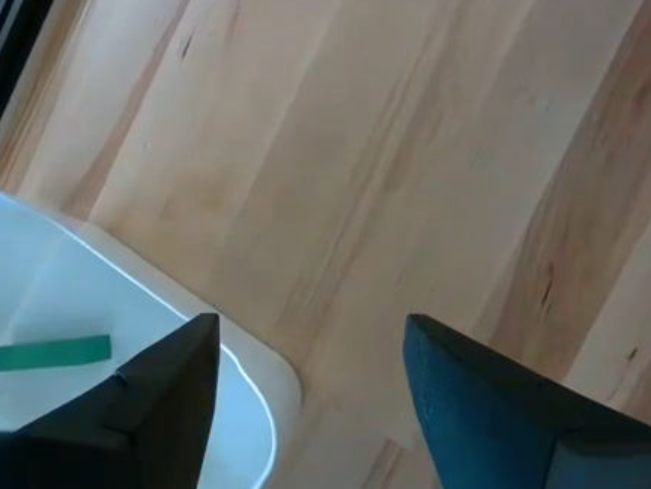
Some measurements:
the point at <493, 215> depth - 0.244 m
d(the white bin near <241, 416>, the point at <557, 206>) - 0.188 m
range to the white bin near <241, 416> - 0.254 m
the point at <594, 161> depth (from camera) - 0.238 m
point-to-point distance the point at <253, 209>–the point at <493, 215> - 0.122 m
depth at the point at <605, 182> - 0.236 m
